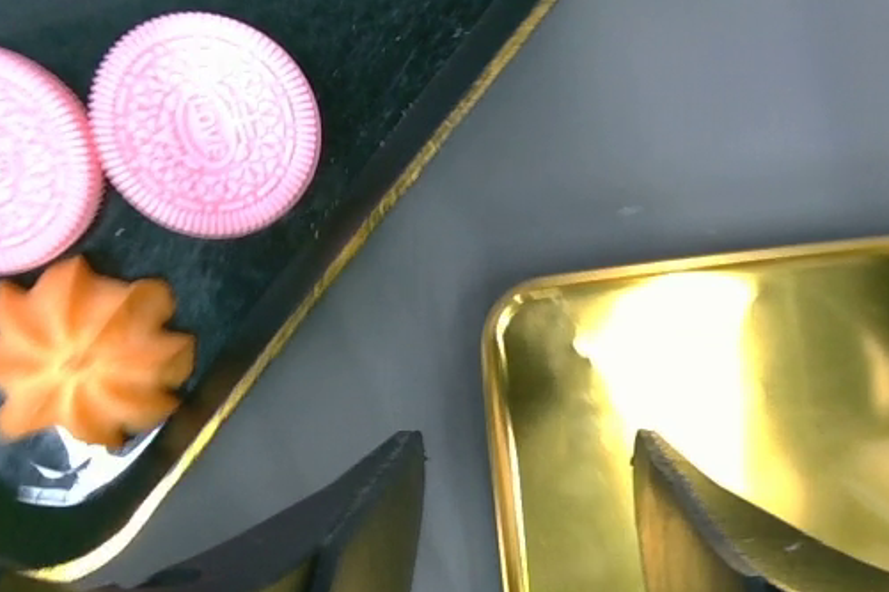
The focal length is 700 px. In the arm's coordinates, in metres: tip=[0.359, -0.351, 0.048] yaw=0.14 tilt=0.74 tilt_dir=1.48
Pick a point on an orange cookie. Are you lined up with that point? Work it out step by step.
Orange cookie: at (80, 357)
Where the gripper would land if it went straight down: (504, 417)
Error right in the picture ~ -0.092 m
Error up in the picture ~ 0.021 m
Picture right, in the arm's axes = (cos(yaw), sin(yaw)) = (cos(0.14), sin(0.14)) = (0.990, 0.140)
Picture up, in the arm's axes = (-sin(yaw), cos(yaw)) = (-0.140, 0.990)
Move = error right * picture right + error up * picture up = -0.092 * (0.990, 0.140) + 0.021 * (-0.140, 0.990) = (-0.094, 0.008) m
New position = tip + move = (0.359, -0.351) + (-0.094, 0.008) = (0.265, -0.343) m
Distance to move = sqrt((-0.094)**2 + 0.008**2) = 0.094 m
Lined up (within 0.02 m)? 0.094 >= 0.02, so no
